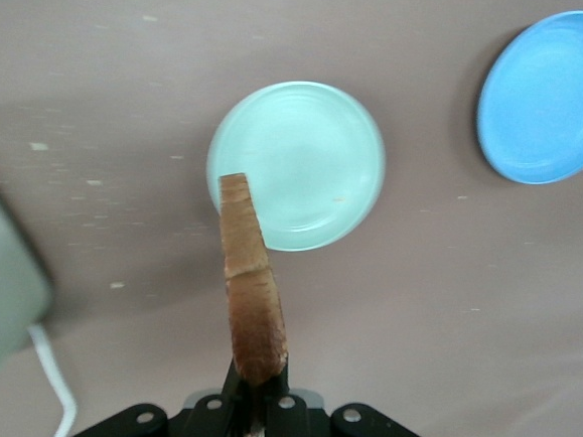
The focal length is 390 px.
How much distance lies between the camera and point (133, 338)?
52.1cm

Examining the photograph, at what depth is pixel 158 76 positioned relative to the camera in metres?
0.41

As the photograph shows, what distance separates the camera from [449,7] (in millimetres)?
433

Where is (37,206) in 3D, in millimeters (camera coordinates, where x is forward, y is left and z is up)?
(437, 290, 13)

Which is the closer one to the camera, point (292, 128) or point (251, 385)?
point (251, 385)

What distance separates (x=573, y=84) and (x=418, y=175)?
0.21 meters

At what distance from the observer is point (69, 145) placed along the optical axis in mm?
420

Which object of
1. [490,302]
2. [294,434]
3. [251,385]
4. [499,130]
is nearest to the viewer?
[294,434]

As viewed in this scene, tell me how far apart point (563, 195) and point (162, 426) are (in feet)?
2.01

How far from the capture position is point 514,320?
62.0cm

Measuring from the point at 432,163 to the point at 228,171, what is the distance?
0.843ft

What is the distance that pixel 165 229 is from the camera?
0.47 meters

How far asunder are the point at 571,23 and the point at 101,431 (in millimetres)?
578

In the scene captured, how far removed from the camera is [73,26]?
382 mm

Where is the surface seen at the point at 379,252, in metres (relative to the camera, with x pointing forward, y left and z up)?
(0.534, -0.119, -0.046)

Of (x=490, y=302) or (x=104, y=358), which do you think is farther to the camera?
(x=490, y=302)

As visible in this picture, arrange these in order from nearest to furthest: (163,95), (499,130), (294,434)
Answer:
(294,434) < (163,95) < (499,130)

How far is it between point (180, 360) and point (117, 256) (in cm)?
18.1

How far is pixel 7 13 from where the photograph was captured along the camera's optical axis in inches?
14.54

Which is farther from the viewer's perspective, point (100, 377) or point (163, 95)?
point (100, 377)

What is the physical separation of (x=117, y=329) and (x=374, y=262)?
358mm

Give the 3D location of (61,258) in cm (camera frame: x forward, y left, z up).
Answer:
(46.3, 27.8, -4.8)

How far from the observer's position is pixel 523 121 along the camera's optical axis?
488mm
